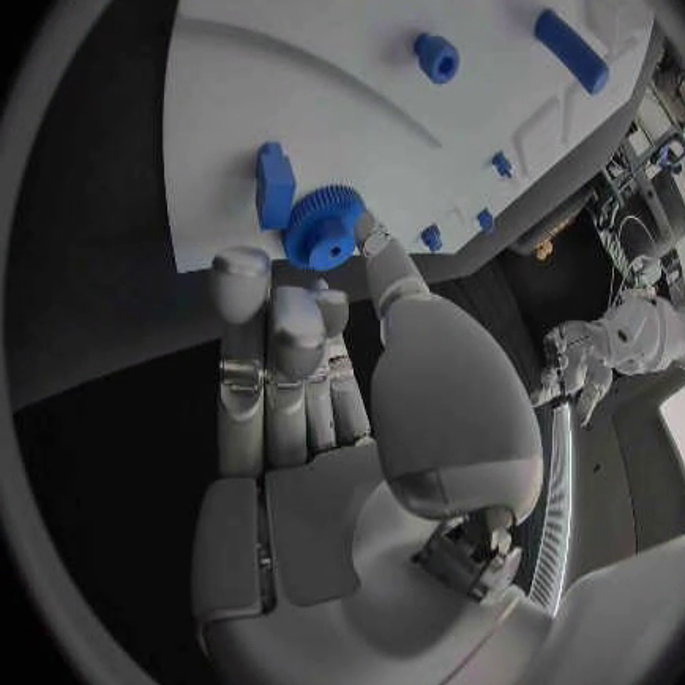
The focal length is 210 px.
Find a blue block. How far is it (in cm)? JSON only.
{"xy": [275, 185], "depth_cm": 6.6}
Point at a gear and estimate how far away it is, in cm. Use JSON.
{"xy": [325, 226], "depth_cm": 11.9}
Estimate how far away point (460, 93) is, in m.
0.081
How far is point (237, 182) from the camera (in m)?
0.079
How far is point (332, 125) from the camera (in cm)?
8.1
